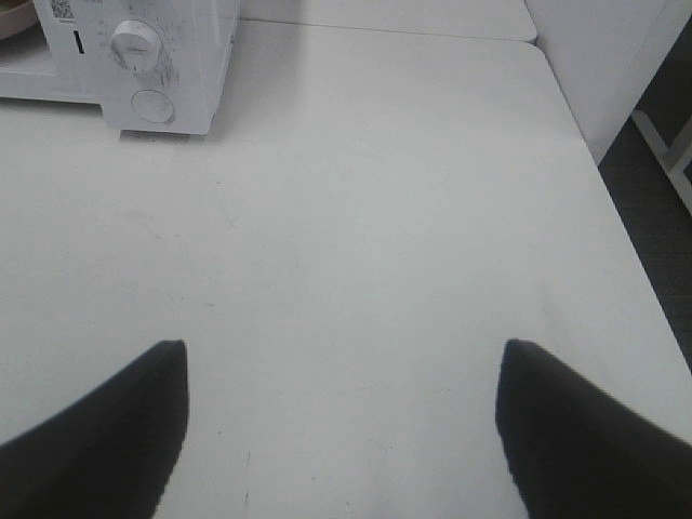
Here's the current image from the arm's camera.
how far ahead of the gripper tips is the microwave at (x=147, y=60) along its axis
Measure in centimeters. 35.3
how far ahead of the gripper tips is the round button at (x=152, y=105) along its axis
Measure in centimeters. 39.3
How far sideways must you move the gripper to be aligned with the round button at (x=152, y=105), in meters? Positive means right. -0.162
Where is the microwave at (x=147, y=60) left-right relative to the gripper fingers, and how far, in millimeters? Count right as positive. -148
